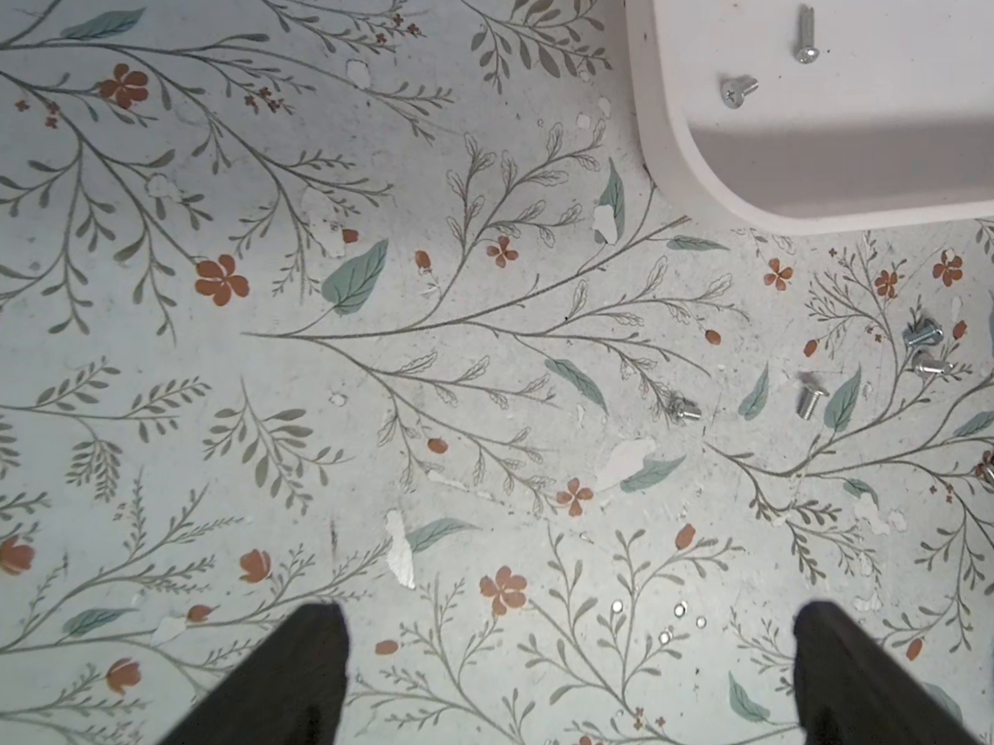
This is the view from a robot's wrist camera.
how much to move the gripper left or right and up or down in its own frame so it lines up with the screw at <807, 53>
right: 0.102 metres, then up: 0.062 metres
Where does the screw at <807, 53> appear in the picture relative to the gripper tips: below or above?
above
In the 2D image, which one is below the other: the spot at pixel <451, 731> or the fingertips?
the spot at pixel <451, 731>
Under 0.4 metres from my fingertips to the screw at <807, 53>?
yes
